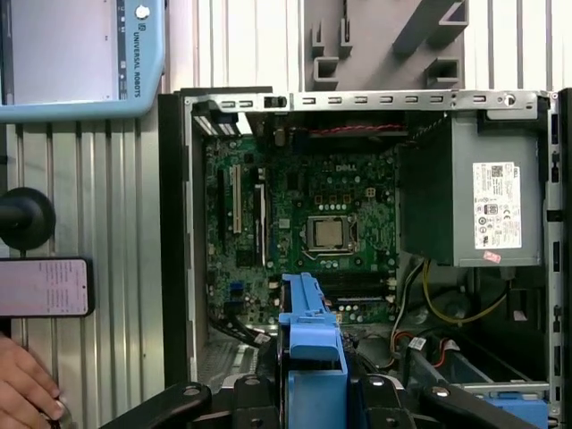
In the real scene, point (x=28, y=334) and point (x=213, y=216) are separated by 302 millimeters, point to point.
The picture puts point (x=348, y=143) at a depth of 356 millimeters.
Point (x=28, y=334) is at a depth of 474 millimeters.
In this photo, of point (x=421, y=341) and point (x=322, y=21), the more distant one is point (x=322, y=21).
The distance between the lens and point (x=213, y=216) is 453 millimeters.
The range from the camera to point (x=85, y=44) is 437 millimeters.
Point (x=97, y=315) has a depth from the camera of 475 millimeters.
